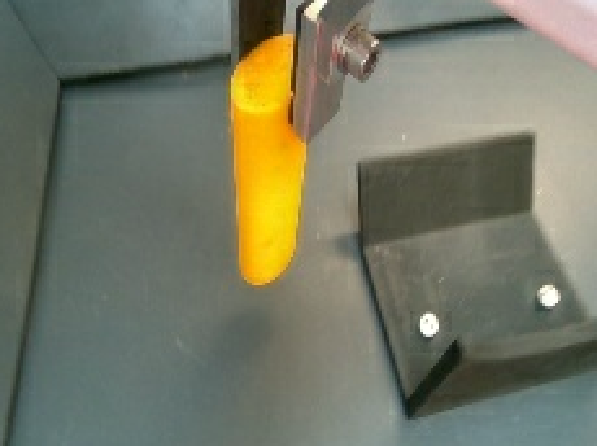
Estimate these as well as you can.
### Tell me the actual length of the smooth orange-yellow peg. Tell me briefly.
From one end to the other, the smooth orange-yellow peg is roughly 3.8 in.

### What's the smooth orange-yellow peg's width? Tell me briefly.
Edge to edge, the smooth orange-yellow peg spans 1.1 in.

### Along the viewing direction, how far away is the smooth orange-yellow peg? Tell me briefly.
The smooth orange-yellow peg is at a depth of 6.2 in.

